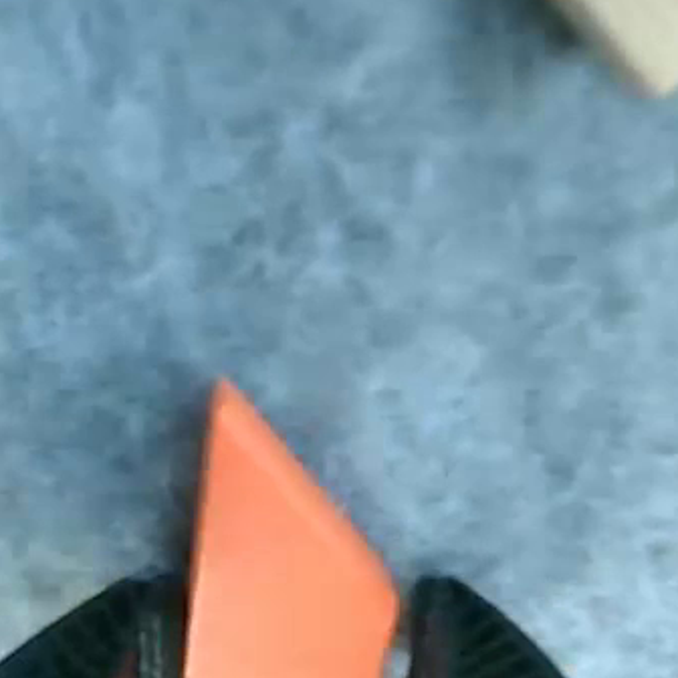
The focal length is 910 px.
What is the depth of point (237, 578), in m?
0.120
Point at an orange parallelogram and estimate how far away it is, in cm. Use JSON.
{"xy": [273, 543], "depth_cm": 11.8}
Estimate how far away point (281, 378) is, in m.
0.117
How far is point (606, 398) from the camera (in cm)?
11.6
